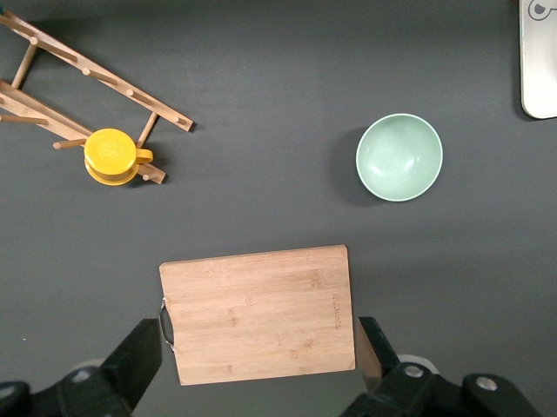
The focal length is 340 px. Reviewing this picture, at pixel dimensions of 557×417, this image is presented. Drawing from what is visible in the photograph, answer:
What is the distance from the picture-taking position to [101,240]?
59.4cm

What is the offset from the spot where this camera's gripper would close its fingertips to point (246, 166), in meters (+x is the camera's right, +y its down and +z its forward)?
(-0.048, -0.140, 0.409)

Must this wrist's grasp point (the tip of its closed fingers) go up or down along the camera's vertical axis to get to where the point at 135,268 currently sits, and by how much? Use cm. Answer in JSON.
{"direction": "down", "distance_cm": 4.0}

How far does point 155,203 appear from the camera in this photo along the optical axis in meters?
0.584

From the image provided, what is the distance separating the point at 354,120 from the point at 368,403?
1.733 feet

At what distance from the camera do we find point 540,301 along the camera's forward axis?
2.018 ft

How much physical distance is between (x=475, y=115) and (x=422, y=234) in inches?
8.60

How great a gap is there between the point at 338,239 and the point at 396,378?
497 millimetres

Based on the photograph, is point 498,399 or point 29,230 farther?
point 29,230

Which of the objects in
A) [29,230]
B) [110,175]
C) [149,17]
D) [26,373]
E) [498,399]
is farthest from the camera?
[26,373]

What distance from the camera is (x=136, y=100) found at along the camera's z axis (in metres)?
0.516

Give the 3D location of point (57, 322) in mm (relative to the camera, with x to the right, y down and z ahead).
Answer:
(-415, 205, 619)

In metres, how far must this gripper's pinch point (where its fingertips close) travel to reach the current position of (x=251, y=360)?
0.504

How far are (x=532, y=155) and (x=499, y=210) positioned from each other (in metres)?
0.106

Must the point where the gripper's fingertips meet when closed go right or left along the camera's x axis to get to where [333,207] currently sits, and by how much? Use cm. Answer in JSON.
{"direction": "right", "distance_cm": 10.2}

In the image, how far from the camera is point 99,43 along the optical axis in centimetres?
54.0

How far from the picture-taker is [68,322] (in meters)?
0.619

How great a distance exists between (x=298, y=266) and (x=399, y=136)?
0.905ft

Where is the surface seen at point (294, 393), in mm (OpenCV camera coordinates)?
(26, 350, 645)

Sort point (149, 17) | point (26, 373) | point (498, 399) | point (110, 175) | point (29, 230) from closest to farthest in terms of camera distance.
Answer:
point (498, 399)
point (110, 175)
point (149, 17)
point (29, 230)
point (26, 373)

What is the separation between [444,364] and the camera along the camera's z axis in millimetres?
635

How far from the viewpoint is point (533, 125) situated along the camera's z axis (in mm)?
564

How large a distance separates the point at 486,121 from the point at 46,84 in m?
0.734

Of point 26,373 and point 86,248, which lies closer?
point 86,248

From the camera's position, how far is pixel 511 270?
0.606 meters

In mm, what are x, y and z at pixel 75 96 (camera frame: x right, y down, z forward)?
(-340, -191, 552)

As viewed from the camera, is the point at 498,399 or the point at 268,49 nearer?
the point at 498,399
